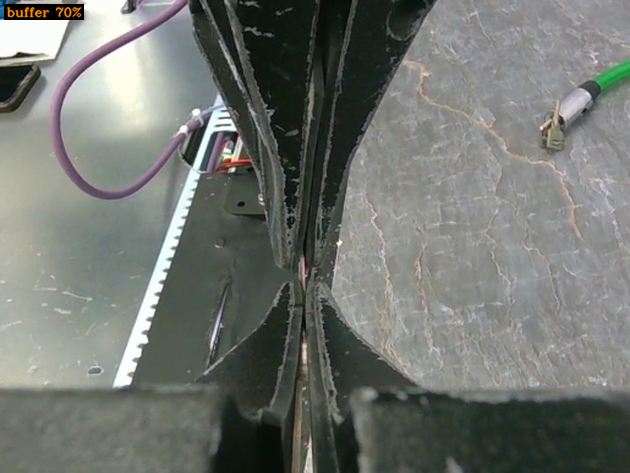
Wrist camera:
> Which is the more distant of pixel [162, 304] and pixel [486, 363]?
Pixel [162, 304].
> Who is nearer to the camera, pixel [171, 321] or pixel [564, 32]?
Pixel [171, 321].
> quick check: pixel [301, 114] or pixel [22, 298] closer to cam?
Pixel [301, 114].
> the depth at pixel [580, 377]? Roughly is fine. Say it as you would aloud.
Thirteen inches.
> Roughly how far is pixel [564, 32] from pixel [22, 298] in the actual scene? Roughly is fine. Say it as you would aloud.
Twenty-three inches.
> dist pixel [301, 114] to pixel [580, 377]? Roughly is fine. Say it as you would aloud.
Twelve inches.
